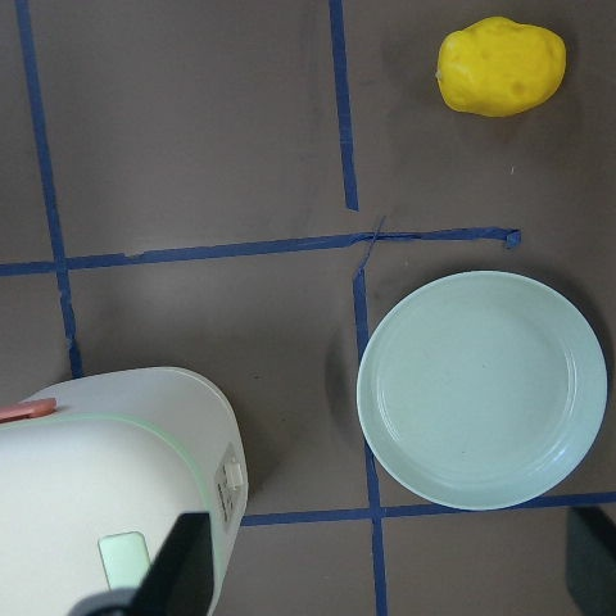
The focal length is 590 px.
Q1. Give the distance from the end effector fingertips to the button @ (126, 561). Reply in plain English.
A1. Roughly 0.232 m.

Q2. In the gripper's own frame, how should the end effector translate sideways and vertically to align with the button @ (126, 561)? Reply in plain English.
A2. The gripper should go 0.133 m left and 0.098 m down.

